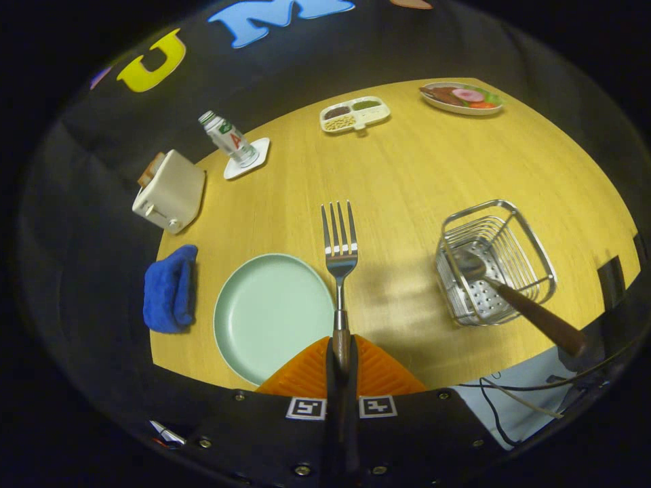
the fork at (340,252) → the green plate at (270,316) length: 0.194 m
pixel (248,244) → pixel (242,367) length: 0.244 m
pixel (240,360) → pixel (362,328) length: 0.196 m
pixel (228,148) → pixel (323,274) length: 0.420 m
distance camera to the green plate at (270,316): 0.294 m
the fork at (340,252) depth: 0.165 m
